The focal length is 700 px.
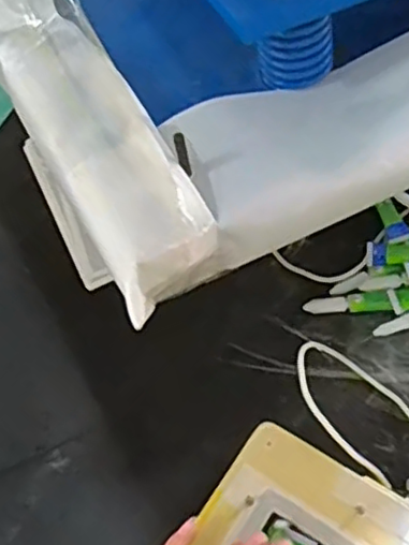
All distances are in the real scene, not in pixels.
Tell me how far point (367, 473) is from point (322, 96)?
0.238 meters

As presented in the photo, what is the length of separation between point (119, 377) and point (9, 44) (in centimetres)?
24.3

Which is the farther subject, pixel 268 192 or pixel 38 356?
pixel 38 356

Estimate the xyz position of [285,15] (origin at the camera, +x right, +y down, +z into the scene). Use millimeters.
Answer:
(44, -140, 373)

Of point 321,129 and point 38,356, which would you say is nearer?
point 321,129

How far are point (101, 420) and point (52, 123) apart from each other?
20.6 cm

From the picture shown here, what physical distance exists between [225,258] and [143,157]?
0.075 m

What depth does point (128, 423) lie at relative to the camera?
50.1cm

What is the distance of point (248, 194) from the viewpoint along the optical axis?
15.55 inches

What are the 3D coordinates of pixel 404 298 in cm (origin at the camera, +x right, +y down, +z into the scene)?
(15.0, 2.0, 51.7)

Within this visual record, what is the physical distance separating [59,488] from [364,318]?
243 millimetres

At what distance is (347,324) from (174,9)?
259 mm

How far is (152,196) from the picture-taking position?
15.43 inches

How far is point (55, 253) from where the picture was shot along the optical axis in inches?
22.78

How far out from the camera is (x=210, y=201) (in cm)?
39.4

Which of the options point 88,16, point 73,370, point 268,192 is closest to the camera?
point 268,192

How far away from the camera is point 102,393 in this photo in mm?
514

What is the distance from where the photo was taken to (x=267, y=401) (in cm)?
49.9

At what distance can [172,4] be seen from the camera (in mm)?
485

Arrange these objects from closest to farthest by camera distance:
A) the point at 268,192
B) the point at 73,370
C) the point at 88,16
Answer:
the point at 268,192
the point at 88,16
the point at 73,370

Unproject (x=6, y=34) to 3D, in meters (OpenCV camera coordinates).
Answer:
(-0.135, -0.164, 0.491)

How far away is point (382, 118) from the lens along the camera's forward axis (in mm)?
409

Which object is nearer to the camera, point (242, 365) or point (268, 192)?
point (268, 192)
